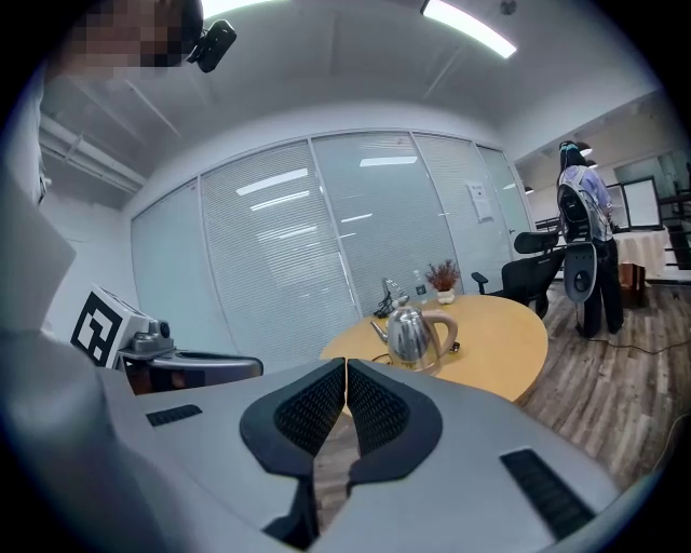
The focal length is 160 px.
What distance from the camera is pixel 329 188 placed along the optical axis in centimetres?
123.1

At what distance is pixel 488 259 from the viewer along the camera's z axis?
147.8cm

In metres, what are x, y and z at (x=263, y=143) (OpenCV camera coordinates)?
(-0.752, -1.209, 1.142)

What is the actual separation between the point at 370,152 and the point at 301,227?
962 millimetres

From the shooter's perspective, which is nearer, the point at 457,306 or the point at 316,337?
the point at 457,306

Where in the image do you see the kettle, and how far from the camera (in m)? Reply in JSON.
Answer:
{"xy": [410, 336], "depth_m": 0.405}

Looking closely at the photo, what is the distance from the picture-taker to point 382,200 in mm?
1297

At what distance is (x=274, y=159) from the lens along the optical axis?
1161 mm

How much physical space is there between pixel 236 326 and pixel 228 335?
4.31 inches

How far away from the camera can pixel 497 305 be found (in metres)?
0.61

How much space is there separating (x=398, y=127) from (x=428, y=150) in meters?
0.40

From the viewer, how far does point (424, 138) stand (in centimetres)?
140.5

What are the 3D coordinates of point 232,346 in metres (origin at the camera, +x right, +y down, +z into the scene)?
(-0.907, 0.557, 1.085)

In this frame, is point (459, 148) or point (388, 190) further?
point (459, 148)

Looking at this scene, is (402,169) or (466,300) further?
(402,169)

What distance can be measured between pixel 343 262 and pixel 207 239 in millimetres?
1133

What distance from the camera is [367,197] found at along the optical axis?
4.190 ft

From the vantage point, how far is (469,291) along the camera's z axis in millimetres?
1417
